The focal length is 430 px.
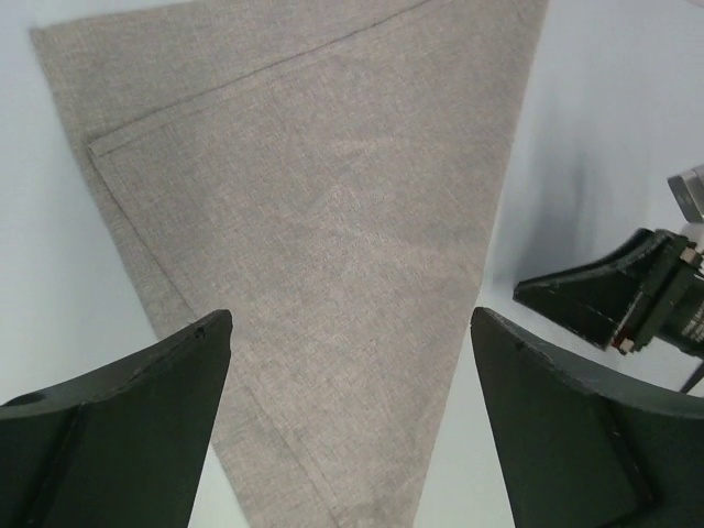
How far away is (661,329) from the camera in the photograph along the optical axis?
1.028 feet

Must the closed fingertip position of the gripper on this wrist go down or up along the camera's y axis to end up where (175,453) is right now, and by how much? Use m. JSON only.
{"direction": "down", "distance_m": 0.029}

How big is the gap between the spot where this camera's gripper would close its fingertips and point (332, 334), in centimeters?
19.5

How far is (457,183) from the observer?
38.1cm

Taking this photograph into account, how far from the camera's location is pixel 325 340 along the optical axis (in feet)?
1.106

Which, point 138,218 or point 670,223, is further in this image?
point 670,223

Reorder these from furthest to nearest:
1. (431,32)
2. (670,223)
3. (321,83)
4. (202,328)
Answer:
(670,223) > (431,32) > (321,83) > (202,328)

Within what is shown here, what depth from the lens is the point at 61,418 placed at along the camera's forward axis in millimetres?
63

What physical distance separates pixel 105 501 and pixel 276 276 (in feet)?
0.830

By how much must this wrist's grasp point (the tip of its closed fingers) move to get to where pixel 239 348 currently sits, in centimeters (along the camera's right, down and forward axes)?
(-8.4, 4.6, 16.3)

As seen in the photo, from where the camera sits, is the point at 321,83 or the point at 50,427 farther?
the point at 321,83

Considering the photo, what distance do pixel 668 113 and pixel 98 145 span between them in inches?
22.49

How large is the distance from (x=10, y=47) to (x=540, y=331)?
47.2cm

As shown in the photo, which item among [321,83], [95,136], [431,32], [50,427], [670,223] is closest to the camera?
[50,427]

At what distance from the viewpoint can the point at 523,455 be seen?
4.09 inches

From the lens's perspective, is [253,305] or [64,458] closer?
[64,458]

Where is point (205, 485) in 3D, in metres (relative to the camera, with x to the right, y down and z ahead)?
(-0.109, 0.162, 0.304)

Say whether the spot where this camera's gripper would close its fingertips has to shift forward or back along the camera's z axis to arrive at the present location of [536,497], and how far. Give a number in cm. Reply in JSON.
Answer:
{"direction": "back", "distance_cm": 5.3}

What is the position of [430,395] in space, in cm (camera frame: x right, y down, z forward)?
(6.6, 11.6, 37.0)

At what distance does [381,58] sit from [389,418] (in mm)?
303

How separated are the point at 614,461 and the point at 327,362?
0.281 m

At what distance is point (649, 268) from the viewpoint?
30.6cm

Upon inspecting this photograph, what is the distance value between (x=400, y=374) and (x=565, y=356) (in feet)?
0.900

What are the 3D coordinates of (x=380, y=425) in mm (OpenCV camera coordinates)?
(21, 136, 353)

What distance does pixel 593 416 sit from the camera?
7.3 centimetres

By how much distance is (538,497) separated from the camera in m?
0.096

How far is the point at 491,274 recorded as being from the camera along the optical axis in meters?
0.391
